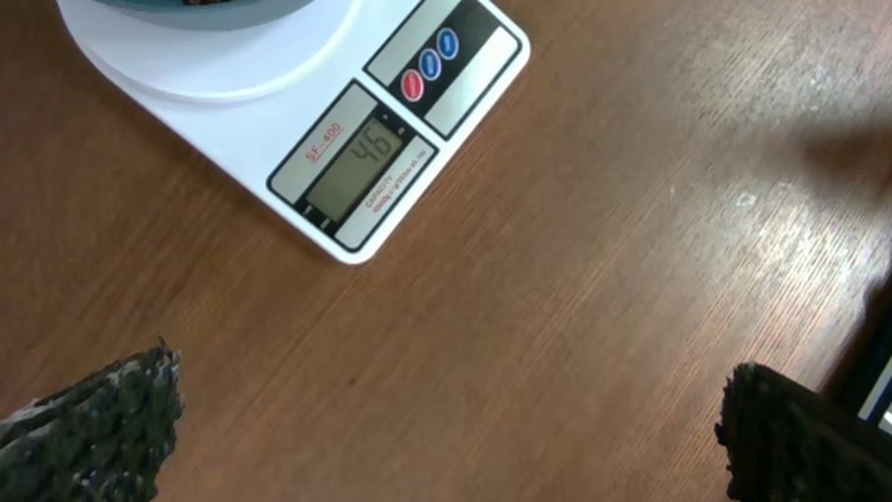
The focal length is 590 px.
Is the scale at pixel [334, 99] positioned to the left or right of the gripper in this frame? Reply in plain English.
The answer is left.

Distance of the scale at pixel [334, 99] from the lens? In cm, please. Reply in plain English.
Approximately 28.9 cm.

